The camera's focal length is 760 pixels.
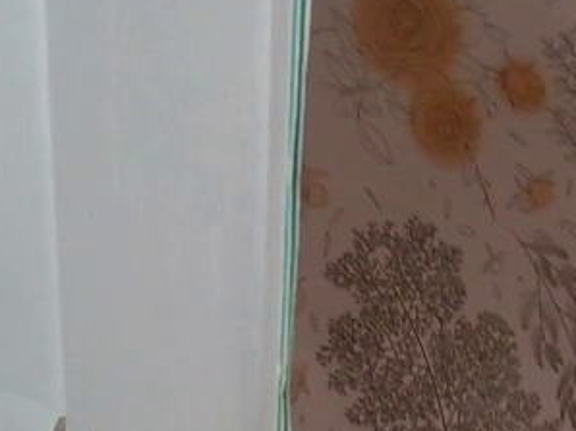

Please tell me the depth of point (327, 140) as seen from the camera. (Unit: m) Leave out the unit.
0.302
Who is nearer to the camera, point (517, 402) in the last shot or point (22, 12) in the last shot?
point (22, 12) in the last shot
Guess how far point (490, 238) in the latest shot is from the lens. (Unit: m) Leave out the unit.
0.318
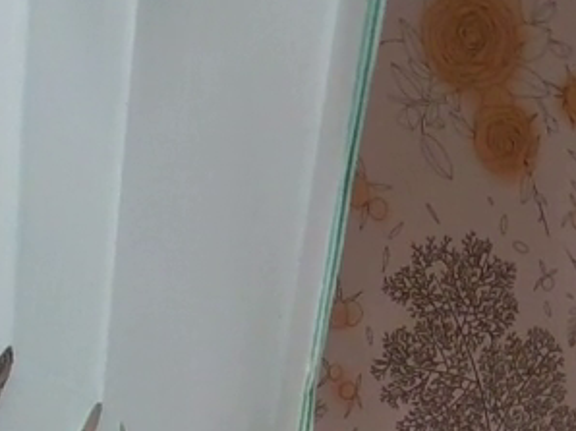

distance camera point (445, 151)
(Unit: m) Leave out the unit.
0.306
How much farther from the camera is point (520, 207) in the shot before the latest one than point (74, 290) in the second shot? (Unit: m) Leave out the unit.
0.127
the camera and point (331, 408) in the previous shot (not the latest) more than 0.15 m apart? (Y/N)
Y.
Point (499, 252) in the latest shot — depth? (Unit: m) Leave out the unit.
0.313
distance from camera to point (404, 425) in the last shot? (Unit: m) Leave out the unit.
0.300
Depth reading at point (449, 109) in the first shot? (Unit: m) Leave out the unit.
0.316
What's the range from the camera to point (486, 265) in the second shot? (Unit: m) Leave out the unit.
0.311
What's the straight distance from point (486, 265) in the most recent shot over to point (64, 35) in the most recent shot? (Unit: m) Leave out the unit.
0.191
